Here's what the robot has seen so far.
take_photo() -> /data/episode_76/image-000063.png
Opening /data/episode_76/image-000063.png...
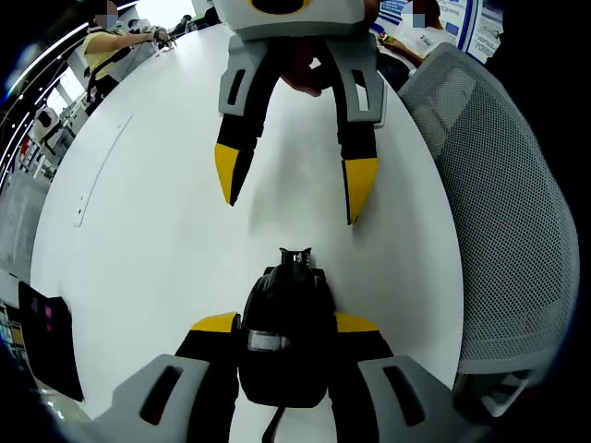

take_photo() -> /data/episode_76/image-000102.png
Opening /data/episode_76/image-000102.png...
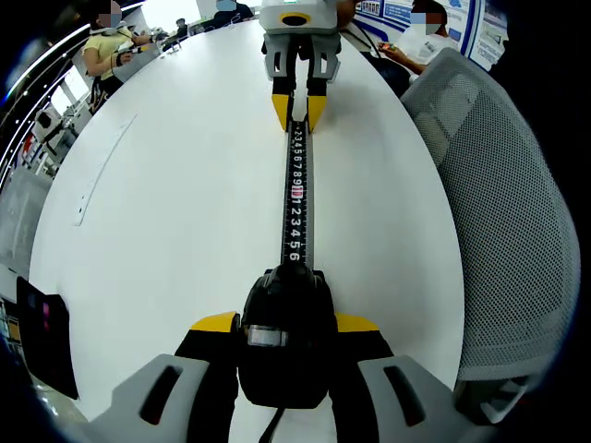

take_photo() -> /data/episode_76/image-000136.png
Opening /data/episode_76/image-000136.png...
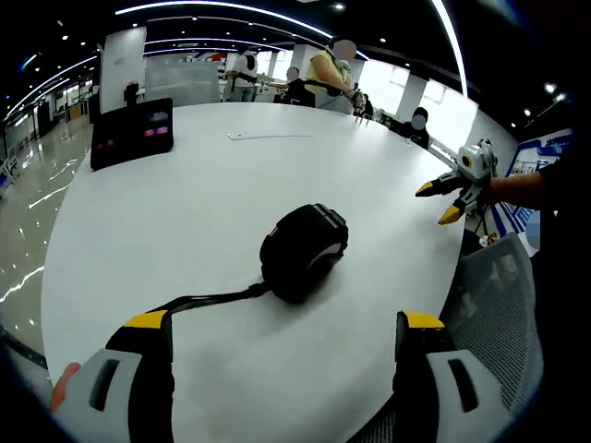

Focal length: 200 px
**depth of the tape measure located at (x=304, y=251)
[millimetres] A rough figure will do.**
about 154 mm

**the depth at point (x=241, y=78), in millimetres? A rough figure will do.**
about 1982 mm

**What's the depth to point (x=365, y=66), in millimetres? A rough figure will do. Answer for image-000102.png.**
about 320 mm

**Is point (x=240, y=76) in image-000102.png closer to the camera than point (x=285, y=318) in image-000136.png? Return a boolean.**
false

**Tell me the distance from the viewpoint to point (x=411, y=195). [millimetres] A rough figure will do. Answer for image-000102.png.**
about 188 mm

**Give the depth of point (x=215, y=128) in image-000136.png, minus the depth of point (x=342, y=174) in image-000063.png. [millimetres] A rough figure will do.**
344 mm

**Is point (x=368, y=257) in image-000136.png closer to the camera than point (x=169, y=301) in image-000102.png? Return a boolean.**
false

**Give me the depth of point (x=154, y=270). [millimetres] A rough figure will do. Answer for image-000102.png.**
about 172 mm

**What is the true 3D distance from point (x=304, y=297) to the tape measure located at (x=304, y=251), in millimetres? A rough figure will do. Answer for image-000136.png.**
about 74 mm

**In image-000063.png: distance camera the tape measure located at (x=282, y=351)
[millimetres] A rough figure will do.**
about 70 mm

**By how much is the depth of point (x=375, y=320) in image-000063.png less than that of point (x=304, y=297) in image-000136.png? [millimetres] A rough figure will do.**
53 mm

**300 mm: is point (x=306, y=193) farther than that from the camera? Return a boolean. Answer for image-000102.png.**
false

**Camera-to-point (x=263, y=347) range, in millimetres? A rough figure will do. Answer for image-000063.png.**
about 71 mm

